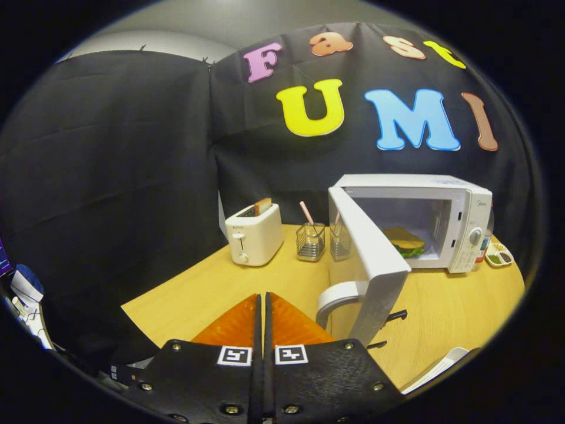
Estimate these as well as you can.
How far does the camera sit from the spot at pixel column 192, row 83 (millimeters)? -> 748 mm.
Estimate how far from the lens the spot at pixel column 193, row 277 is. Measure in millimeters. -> 513 mm.
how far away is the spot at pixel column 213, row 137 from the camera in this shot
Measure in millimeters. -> 939 mm.
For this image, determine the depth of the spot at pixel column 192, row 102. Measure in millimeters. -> 779 mm.
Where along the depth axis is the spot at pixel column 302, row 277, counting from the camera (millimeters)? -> 468 mm.
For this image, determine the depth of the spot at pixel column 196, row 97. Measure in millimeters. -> 794 mm.
